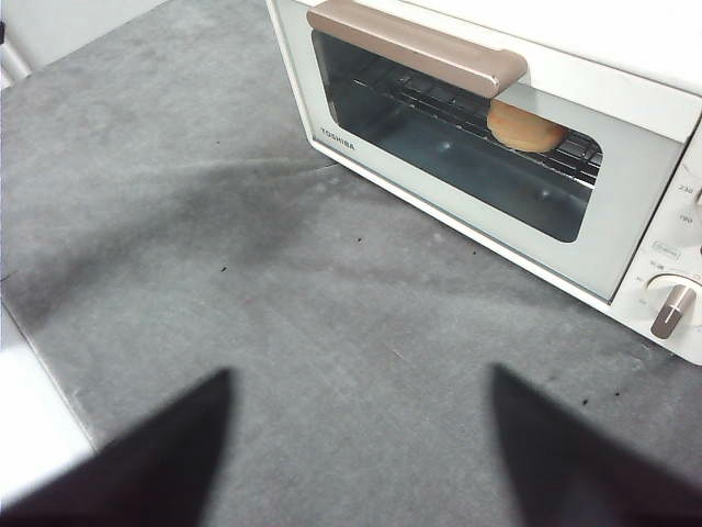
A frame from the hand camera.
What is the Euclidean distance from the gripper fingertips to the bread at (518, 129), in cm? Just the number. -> 26.1
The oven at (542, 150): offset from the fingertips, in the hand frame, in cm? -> 12.4 right / 2.0 up / 23.8 forward
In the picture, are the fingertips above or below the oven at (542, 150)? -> below
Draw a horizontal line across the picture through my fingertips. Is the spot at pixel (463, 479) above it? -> no
